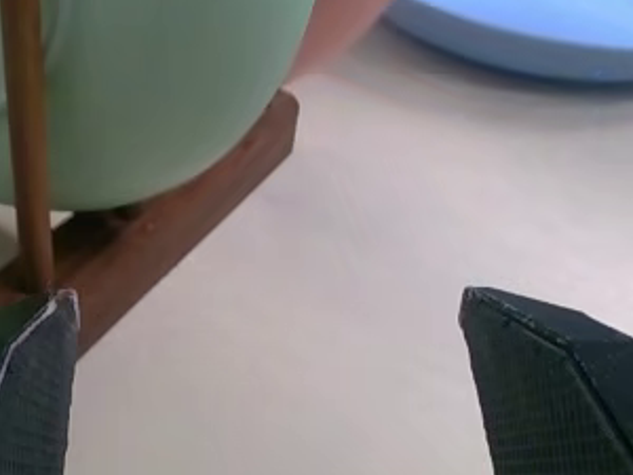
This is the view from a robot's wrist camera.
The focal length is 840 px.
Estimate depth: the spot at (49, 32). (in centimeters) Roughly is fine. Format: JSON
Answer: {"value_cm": 16}
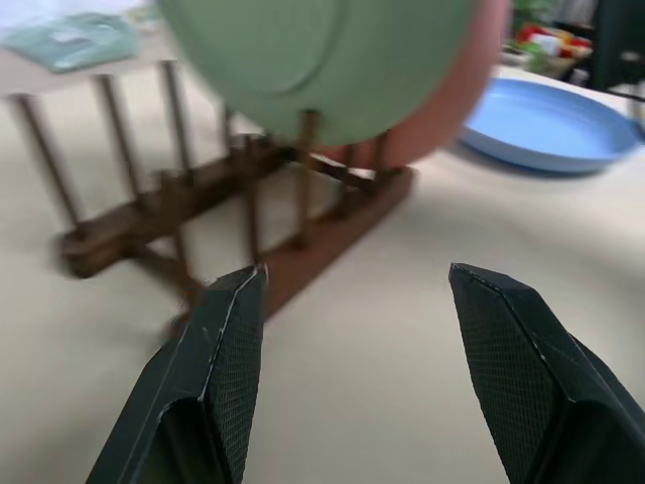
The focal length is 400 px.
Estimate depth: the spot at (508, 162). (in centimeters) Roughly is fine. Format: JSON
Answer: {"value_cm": 36}
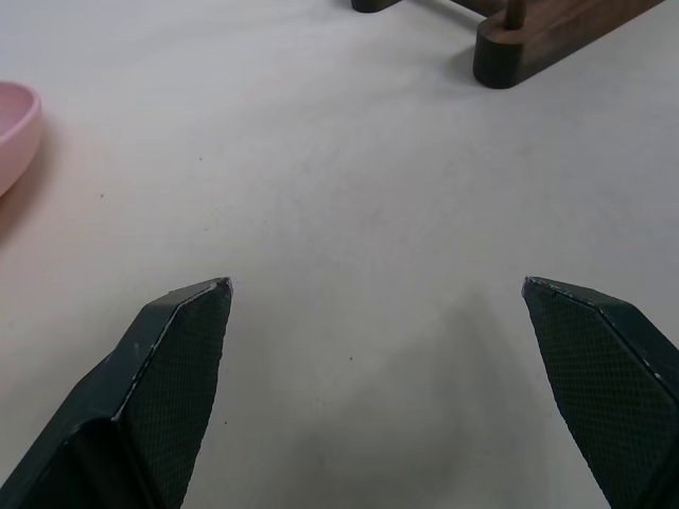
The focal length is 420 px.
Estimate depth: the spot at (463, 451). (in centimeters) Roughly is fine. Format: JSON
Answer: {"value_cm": 10}
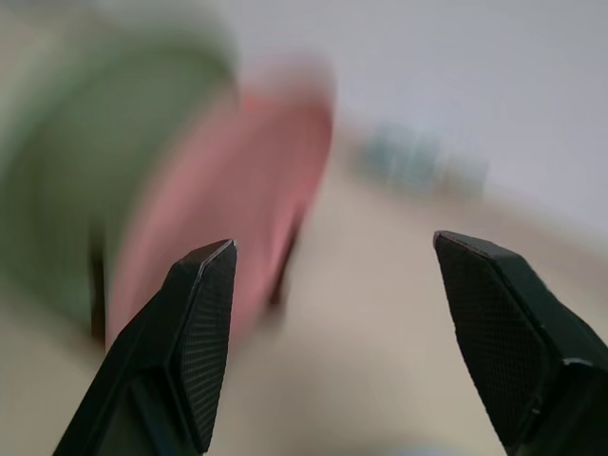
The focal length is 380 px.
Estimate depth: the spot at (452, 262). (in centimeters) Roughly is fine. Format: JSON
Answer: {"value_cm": 9}
